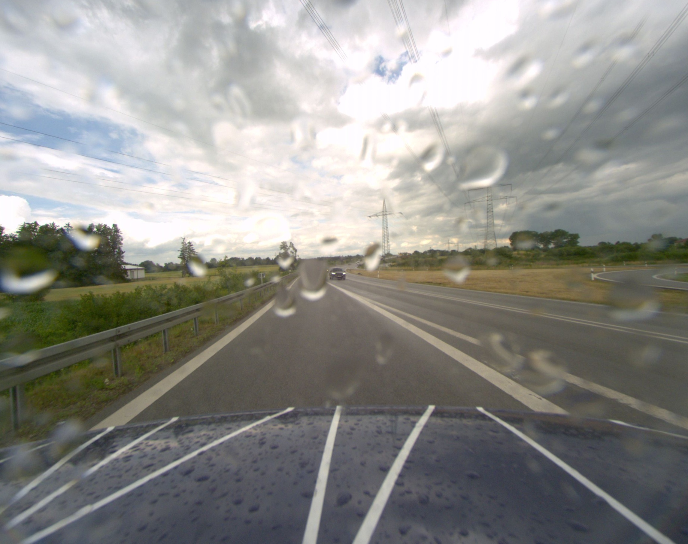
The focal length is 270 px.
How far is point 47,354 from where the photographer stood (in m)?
6.85

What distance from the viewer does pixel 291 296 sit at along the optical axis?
1615 centimetres

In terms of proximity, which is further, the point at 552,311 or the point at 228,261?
the point at 228,261

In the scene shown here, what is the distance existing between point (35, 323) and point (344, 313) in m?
28.8

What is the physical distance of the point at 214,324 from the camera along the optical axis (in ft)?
28.7

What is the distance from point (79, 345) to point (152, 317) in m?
2.30

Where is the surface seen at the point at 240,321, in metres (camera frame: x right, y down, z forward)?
(-3.40, 1.63, 8.95)

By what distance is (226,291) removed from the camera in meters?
17.0

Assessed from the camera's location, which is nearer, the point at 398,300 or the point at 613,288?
the point at 398,300

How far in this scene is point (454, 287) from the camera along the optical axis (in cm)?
2056

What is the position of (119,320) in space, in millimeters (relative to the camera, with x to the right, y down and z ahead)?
(-6353, 1359, 7622)

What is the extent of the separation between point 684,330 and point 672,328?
29 centimetres

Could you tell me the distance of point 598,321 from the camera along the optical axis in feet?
25.7

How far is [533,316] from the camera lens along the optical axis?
8692 mm

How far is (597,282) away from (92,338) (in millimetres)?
31476

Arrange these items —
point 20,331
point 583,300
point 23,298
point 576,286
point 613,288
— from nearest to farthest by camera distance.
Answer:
point 20,331 < point 583,300 < point 613,288 < point 576,286 < point 23,298

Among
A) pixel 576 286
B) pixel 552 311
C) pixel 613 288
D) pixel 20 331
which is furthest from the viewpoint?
pixel 576 286

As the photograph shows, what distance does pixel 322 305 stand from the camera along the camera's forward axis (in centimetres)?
1162

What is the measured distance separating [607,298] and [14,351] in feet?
77.6

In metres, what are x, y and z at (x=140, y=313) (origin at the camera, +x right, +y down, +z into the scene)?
(-5.95, 1.19, 7.90)

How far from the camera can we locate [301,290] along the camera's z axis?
20.2 meters

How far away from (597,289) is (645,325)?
1357 centimetres

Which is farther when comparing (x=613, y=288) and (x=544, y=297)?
(x=613, y=288)
